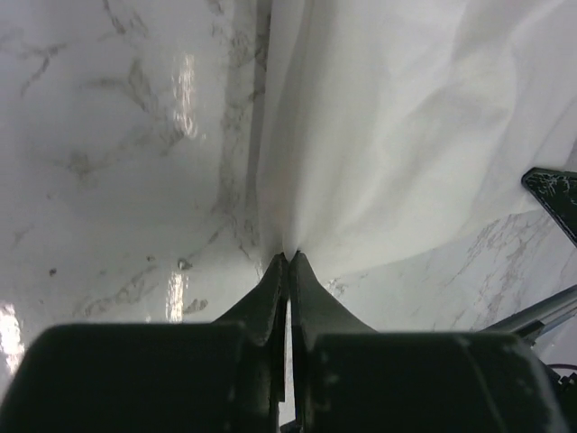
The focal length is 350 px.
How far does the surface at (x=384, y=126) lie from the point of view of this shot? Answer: 15.7 cm.
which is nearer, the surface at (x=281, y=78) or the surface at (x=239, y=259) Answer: The surface at (x=281, y=78).
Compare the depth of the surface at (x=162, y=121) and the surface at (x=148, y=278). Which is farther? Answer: The surface at (x=148, y=278).
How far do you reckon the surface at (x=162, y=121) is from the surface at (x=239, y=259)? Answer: 6.9 cm.
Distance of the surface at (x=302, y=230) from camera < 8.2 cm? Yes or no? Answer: No.
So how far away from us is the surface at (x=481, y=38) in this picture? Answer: 16.2 cm.
